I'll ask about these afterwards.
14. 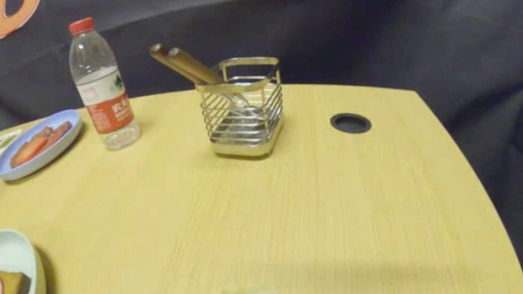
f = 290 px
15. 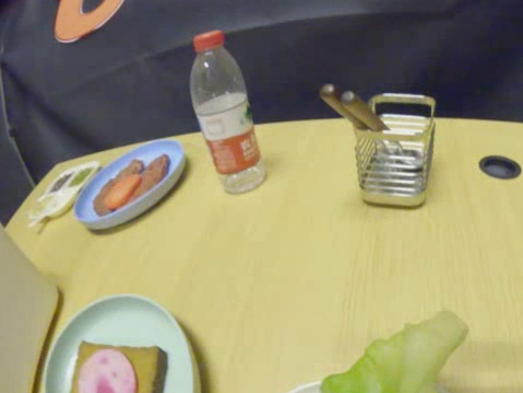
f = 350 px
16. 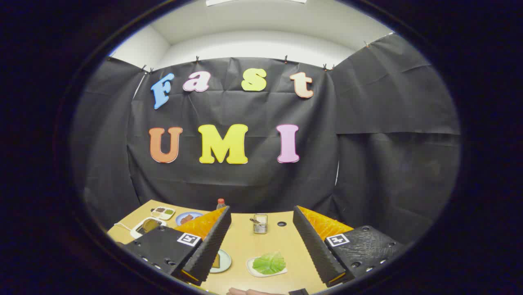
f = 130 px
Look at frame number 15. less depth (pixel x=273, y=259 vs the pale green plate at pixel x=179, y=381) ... pale green plate at pixel x=179, y=381
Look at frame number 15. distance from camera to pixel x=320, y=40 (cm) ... 62.1
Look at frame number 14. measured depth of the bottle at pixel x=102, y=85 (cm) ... 33.9
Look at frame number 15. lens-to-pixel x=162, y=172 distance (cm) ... 54.8
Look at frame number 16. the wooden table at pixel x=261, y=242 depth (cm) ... 48.6
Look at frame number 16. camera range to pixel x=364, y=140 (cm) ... 67.8
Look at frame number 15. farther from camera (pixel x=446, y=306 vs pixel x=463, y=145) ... pixel x=463, y=145
